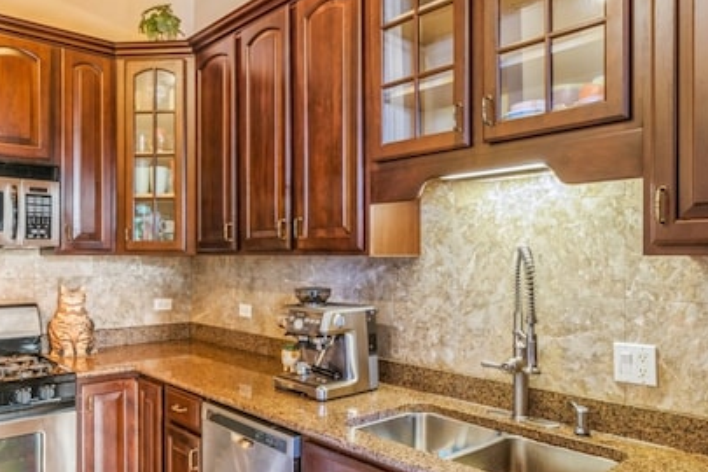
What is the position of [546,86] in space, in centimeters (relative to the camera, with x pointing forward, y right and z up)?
(164, 52, 40)

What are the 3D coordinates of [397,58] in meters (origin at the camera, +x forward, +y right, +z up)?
(2.06, 0.15, 0.61)

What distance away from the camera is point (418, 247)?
2.29 meters

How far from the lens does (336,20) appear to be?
7.41ft

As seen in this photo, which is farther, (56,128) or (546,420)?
(56,128)

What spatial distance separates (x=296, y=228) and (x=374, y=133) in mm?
559

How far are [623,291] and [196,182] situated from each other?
2155 mm

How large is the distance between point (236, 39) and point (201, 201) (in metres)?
0.83

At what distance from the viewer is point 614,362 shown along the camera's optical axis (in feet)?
5.77

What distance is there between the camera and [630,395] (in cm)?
173

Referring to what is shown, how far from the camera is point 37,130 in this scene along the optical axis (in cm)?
281

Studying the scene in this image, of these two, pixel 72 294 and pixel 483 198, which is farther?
pixel 72 294

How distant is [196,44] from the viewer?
308 centimetres

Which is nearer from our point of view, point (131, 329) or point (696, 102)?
point (696, 102)

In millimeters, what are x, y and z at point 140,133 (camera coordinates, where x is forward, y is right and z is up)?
(3121, -1158, 549)

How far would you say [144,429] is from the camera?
8.84 ft

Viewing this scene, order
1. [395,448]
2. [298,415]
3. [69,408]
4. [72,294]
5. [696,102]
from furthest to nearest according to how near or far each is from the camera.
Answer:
[72,294]
[69,408]
[298,415]
[395,448]
[696,102]

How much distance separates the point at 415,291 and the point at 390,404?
49 cm

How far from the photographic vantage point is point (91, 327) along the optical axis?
3113 mm

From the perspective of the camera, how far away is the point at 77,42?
2948mm

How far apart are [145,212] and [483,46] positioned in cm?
206

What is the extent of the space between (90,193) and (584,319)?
243cm

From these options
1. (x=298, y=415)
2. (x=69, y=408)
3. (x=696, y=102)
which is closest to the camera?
(x=696, y=102)
